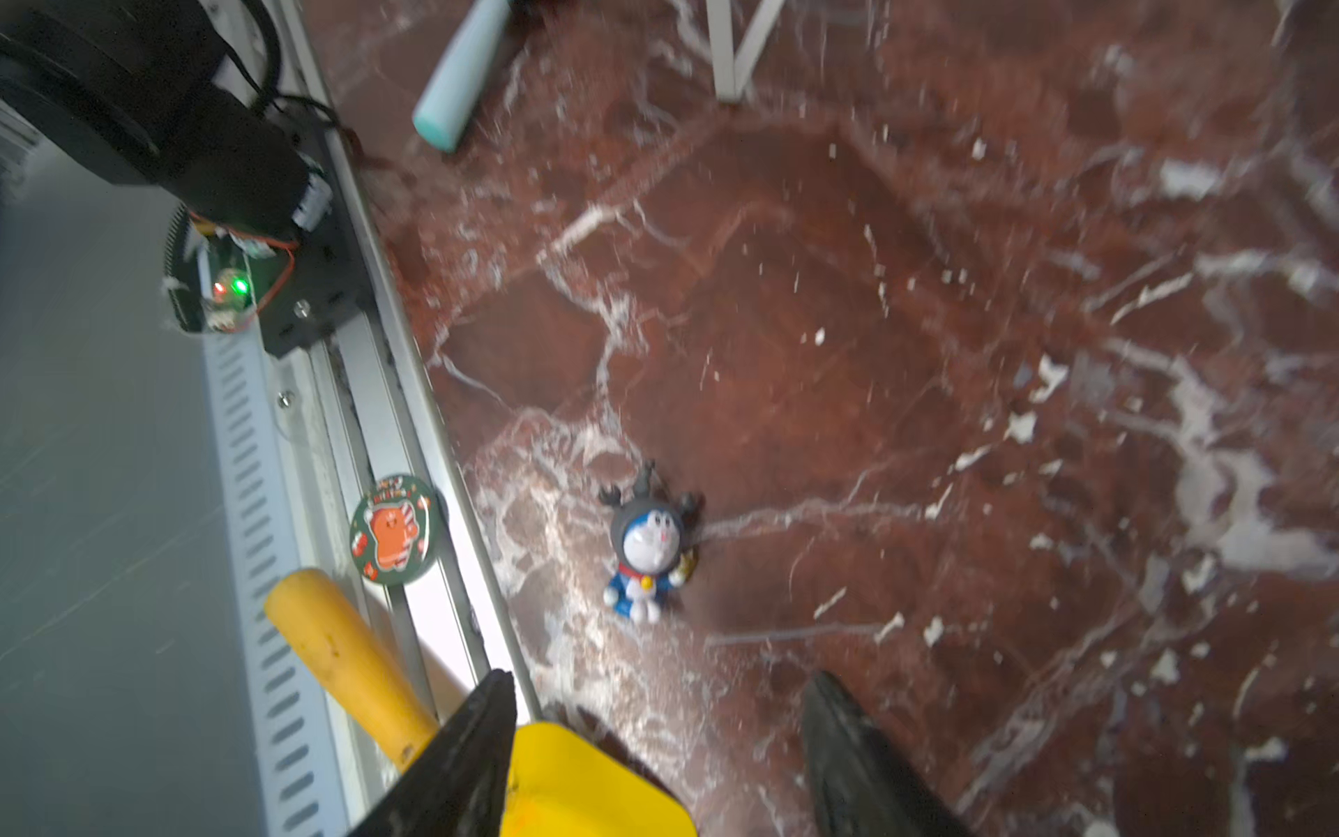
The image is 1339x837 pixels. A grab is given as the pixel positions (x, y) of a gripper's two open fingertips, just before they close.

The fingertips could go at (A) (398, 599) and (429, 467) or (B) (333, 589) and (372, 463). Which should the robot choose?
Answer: A

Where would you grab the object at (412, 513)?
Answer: [[375, 608], [417, 456]]

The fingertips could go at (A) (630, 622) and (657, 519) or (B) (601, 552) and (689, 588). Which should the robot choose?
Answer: B

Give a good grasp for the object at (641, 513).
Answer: [[600, 525], [712, 552]]

